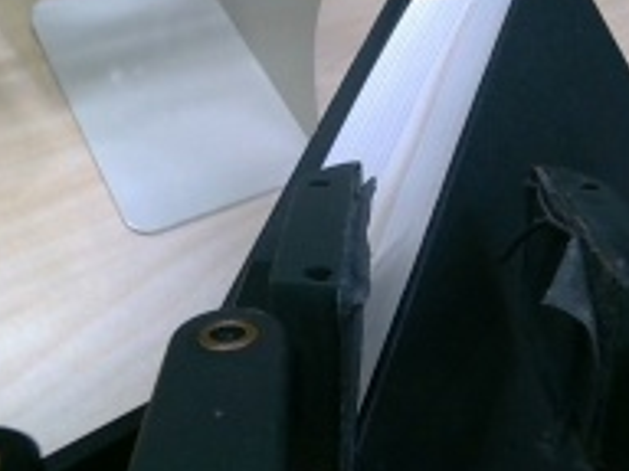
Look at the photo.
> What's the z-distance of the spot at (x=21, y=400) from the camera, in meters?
0.239 meters.
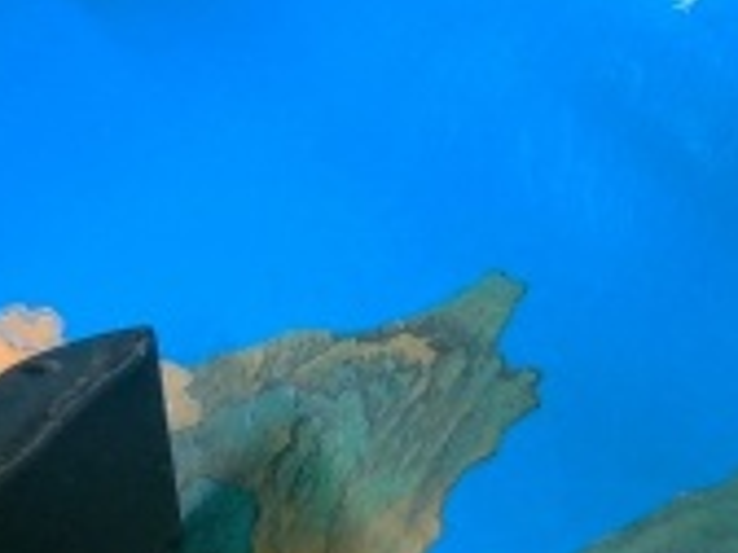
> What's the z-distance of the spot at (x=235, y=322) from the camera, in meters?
0.107 meters.
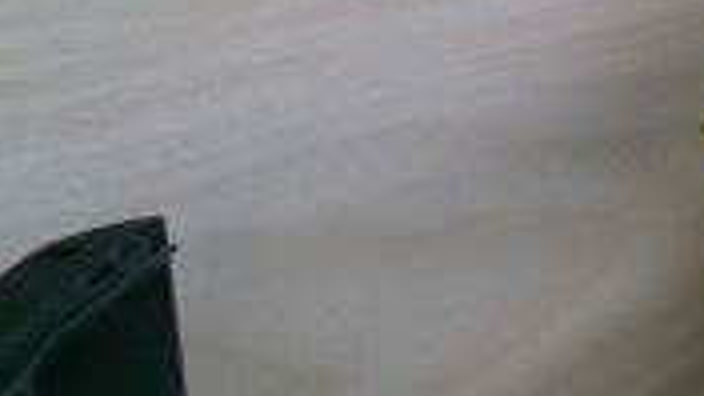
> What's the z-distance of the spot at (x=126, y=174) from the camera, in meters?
0.130 meters.
